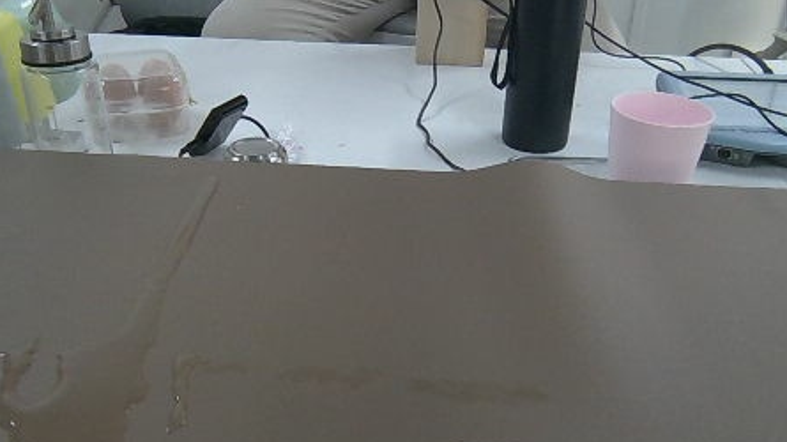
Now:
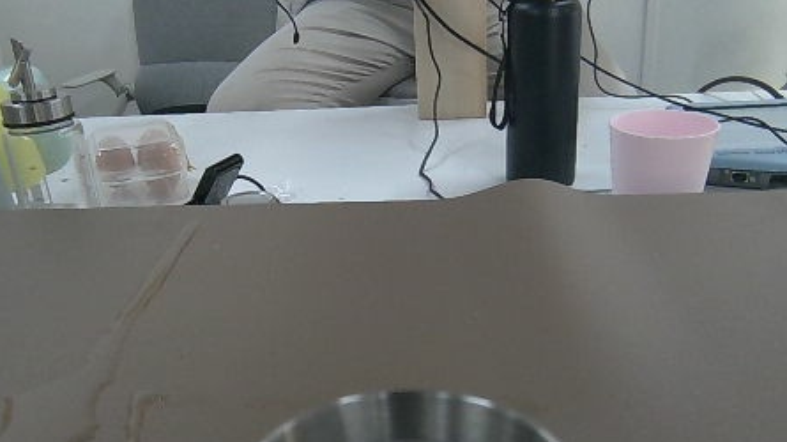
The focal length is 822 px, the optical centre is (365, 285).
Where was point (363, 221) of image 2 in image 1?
[378, 190]
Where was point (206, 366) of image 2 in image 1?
[240, 333]
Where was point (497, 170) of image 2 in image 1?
[494, 127]
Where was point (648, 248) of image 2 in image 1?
[643, 240]
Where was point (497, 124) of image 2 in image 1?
[498, 83]
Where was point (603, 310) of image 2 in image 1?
[602, 301]
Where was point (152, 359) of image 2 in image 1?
[190, 323]
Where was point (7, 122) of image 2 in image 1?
[26, 60]
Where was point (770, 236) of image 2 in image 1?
[754, 235]
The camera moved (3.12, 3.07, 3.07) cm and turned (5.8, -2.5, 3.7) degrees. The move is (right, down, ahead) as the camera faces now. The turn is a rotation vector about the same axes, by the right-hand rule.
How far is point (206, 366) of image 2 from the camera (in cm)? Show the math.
Match in image 1: (240, 333)
Lens distortion: small
With the camera's turn undone = (240, 333) rotated by (-5.8, 2.5, -3.7) degrees = (281, 424)
Disparity in x = 281 - 206 = 75 px
Pixels from centre = 281 - 365 = -84 px
Depth = (focal length × move right - pixels from centre × move ahead) / disparity = (822 × 3.12 - (-84) × 3.07) / 75 = (2564.64 - (-257.88)) / 75 = 2822.52 / 75 = 37.6 cm
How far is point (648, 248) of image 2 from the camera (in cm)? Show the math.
Match in image 1: (643, 240)
Lens distortion: small
With the camera's turn undone = (643, 240) rotated by (-5.8, 2.5, -3.7) degrees = (682, 304)
Disparity in y = 304 - 248 = 56 px
Pixels from centre = 304 - 285 = 19 px
Depth = (focal length × move down - pixels from centre × move ahead) / disparity = (822 × 3.07 - 19 × 3.07) / 56 = (2523.54 - 58.33) / 56 = 2465.21 / 56 = 44.0 cm
